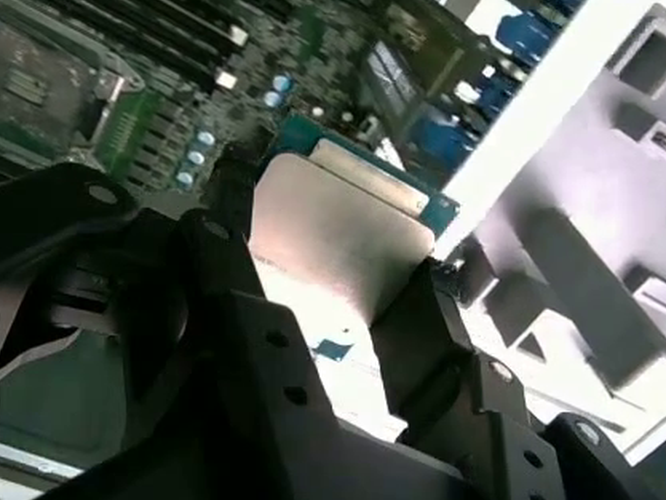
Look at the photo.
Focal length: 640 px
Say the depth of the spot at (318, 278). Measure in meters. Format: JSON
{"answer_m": 0.149}

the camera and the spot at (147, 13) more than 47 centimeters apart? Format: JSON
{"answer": false}

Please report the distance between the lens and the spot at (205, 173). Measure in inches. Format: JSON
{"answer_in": 13.9}

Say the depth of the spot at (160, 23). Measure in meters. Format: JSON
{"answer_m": 0.308}

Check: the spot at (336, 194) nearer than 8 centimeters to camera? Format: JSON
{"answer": false}

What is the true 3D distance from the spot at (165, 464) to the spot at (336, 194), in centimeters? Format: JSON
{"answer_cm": 8.2}

